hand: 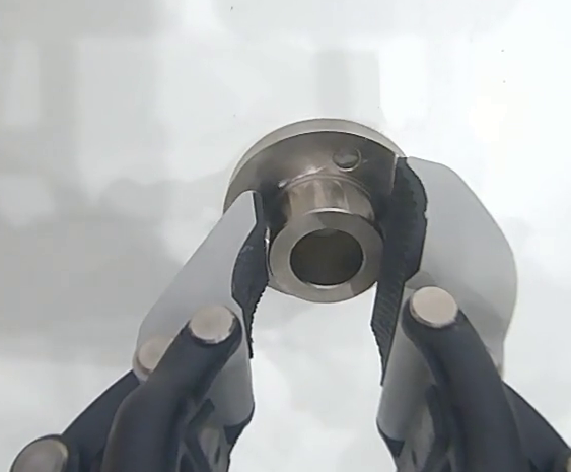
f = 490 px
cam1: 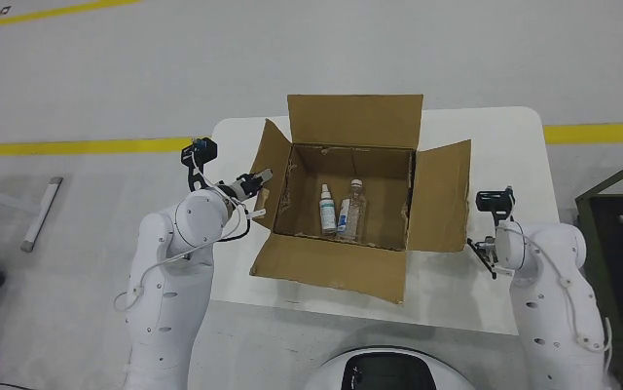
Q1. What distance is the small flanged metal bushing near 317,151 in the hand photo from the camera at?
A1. 12.2 cm.

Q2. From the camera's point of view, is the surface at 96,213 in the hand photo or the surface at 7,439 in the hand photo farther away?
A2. The surface at 7,439 in the hand photo.

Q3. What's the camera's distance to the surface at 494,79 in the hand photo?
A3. 11.5 cm.

